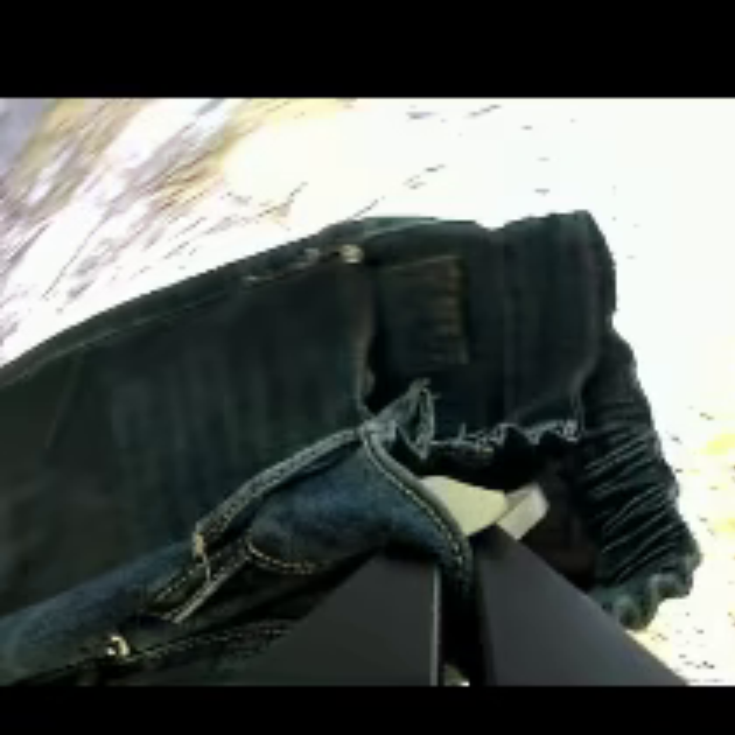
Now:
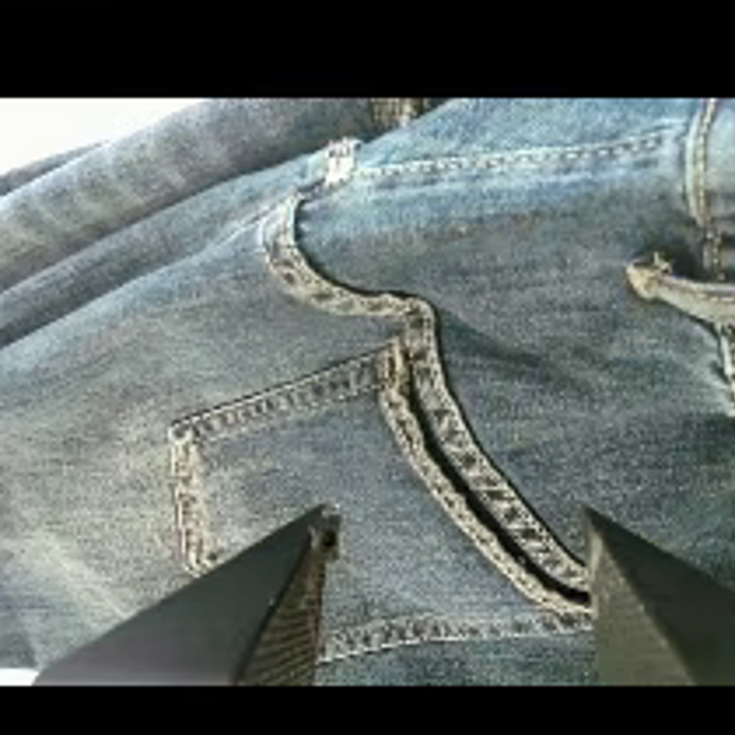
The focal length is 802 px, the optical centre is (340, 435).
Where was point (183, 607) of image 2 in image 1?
on the gripper
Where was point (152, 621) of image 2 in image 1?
on the gripper
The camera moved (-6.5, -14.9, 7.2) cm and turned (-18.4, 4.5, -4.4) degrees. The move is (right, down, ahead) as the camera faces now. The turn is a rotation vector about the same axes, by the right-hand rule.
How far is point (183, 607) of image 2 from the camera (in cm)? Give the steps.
Same point in image 1: it moves with the camera, so can't triangulate
Depth by eye ≈ 12.4 cm
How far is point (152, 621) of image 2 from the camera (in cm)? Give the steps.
Same point in image 1: it moves with the camera, so can't triangulate
Depth by eye ≈ 12.1 cm
